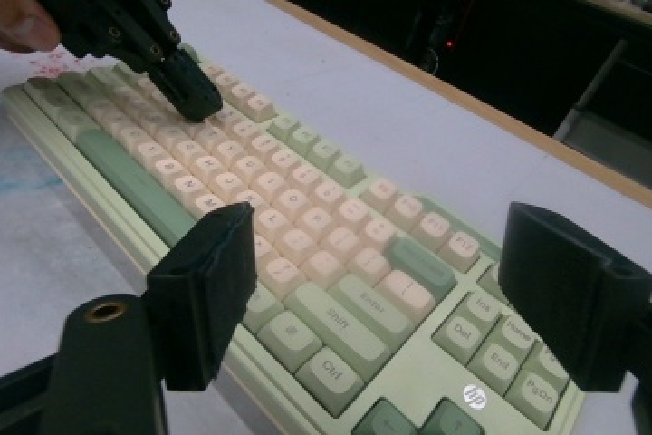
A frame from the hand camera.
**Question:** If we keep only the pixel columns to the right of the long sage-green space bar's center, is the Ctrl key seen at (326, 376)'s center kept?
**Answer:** yes

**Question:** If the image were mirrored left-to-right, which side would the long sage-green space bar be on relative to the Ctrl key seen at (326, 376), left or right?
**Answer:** right

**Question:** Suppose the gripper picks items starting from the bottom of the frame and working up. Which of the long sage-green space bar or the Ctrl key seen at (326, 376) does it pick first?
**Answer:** the Ctrl key

